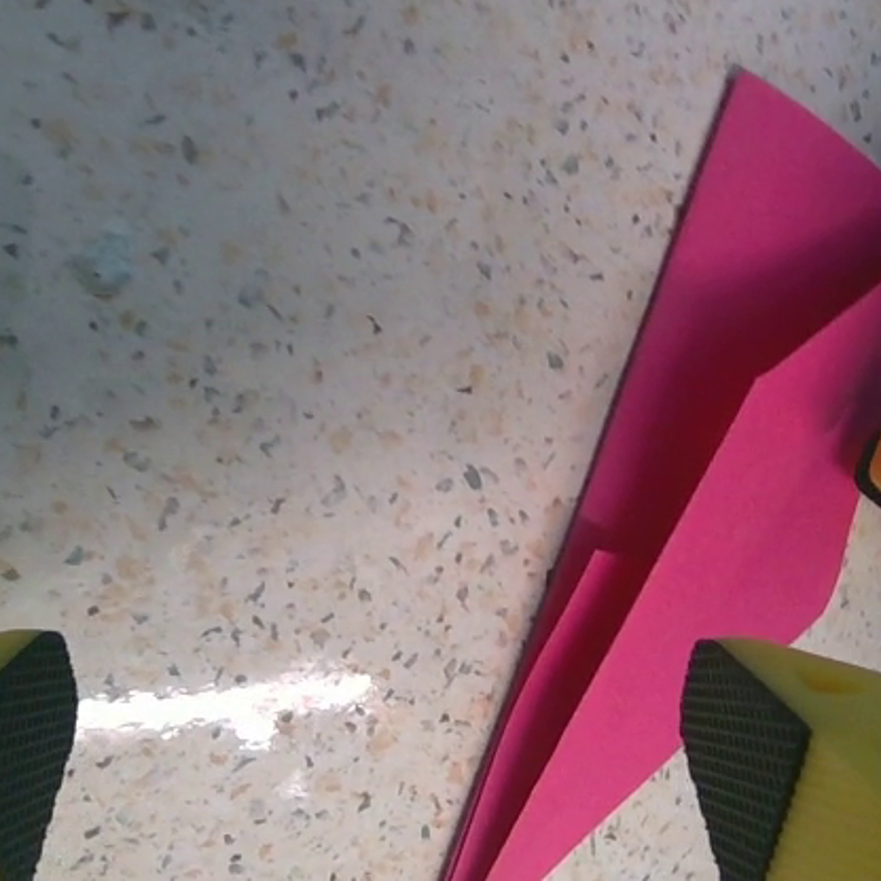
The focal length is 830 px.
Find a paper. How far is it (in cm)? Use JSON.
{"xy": [712, 519], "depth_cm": 17.0}
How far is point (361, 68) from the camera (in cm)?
12.5
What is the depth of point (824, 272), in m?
0.184
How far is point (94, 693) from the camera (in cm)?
12.0
